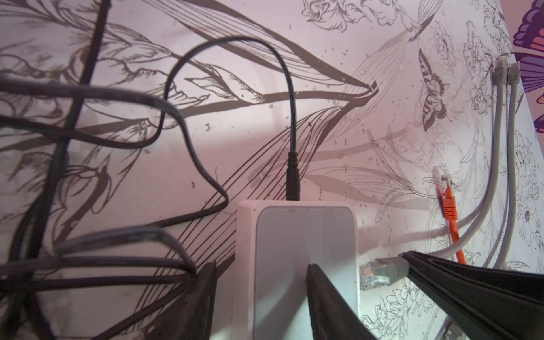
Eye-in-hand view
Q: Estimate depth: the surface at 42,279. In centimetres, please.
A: 7.3 centimetres.
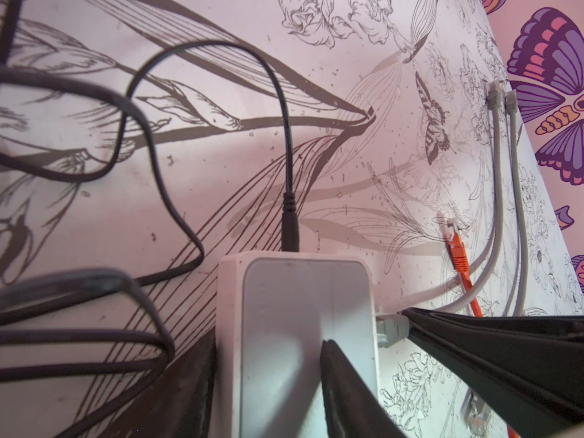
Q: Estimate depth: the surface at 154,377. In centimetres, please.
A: 8.3 centimetres.
